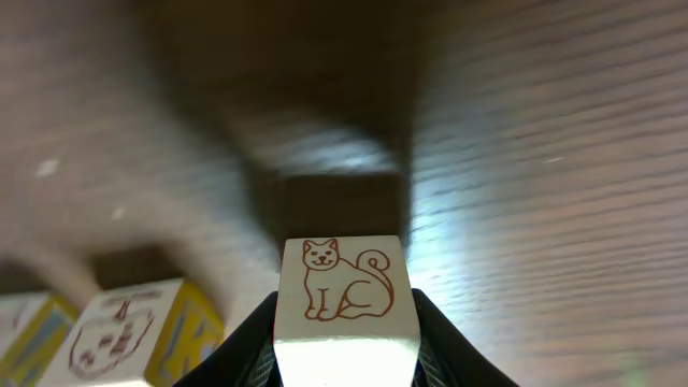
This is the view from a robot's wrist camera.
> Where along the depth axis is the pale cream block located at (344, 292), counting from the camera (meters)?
About 0.085 m
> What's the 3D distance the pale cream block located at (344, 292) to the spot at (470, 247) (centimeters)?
About 3.9 cm
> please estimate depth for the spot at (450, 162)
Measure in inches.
About 3.2 in
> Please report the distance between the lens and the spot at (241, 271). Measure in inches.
About 4.1 in
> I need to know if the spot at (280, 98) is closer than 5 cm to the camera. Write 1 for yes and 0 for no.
0
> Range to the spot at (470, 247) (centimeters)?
About 9.8 cm
